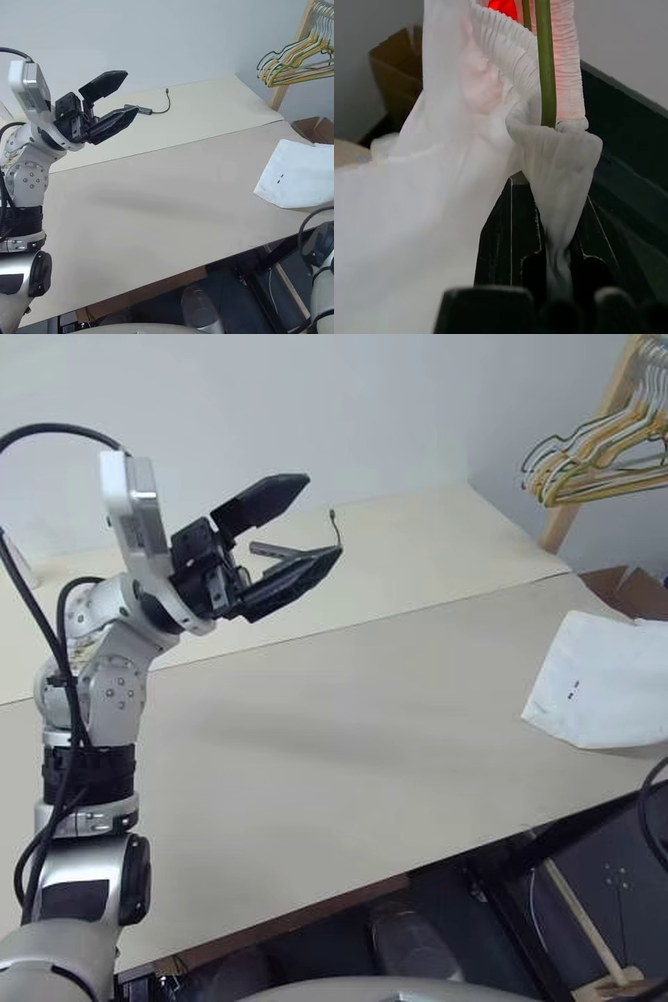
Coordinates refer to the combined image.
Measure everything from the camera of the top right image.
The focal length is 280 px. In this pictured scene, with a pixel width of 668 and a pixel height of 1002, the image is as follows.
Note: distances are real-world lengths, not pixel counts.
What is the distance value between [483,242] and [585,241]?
0.02m

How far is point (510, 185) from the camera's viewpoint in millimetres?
72

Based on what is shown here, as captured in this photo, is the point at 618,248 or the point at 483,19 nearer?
the point at 618,248

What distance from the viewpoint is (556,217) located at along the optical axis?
6.4 cm

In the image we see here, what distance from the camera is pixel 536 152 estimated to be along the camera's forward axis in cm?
7.0

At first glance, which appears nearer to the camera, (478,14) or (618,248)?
(618,248)

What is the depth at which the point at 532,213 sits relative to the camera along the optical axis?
0.07m

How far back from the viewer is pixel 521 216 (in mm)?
64

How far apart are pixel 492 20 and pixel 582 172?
0.271 ft

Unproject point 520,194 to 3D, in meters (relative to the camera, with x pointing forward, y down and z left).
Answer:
(0.069, 0.007, -0.005)

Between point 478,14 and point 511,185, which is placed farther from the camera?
point 478,14

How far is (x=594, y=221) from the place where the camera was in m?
0.06

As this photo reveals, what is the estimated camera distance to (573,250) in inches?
2.40

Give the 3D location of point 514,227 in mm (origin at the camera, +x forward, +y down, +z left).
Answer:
(62, 14, -3)

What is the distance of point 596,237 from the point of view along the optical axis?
6.1cm

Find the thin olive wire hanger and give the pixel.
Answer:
[544,70]
